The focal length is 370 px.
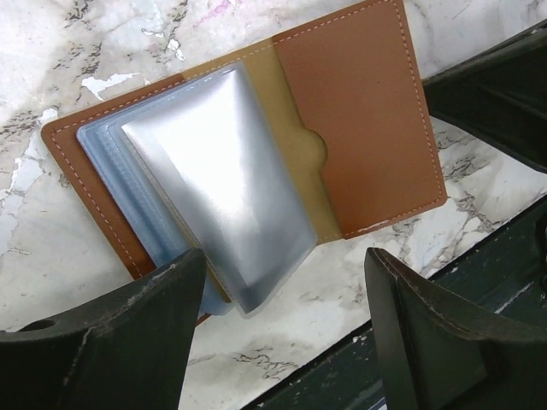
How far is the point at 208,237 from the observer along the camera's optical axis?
153mm

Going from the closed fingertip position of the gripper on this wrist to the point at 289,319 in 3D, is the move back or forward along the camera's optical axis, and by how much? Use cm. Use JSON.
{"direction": "forward", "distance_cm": 5.7}

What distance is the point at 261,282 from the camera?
16.6 centimetres

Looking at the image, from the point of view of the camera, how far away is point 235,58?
0.164 metres

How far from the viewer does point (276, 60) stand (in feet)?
0.534

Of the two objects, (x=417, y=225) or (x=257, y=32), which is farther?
(x=417, y=225)

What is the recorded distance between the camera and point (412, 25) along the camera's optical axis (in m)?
0.203

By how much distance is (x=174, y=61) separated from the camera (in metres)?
0.158

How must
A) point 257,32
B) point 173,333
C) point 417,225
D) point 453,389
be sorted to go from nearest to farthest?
1. point 453,389
2. point 173,333
3. point 257,32
4. point 417,225

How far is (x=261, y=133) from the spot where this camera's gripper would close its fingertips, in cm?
5.6

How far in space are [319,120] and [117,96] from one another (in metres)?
0.085

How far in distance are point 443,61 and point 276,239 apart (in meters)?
0.153

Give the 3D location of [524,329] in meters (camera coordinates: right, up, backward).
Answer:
(0.048, -0.024, -0.066)

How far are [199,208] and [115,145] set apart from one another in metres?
0.038

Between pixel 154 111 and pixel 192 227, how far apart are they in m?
0.047

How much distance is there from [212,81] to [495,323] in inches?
5.21

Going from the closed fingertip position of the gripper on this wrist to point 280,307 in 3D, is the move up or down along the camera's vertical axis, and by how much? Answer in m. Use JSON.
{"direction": "down", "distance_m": 0.035}

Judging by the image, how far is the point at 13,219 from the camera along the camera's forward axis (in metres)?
0.146

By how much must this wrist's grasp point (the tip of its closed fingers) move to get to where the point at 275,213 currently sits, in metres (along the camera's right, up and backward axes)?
(-0.004, 0.017, -0.022)

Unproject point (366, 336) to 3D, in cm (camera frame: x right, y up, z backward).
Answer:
(6.0, -8.6, -23.4)

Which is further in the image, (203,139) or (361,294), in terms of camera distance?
(361,294)

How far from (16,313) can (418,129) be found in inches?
7.39

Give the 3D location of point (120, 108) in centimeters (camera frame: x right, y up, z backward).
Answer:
(-5.9, 3.7, -14.8)

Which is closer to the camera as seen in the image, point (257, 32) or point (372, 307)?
point (372, 307)

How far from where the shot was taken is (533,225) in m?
0.290

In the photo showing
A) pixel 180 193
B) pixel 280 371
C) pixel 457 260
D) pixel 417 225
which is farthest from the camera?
pixel 457 260

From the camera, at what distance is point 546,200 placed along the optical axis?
292 mm
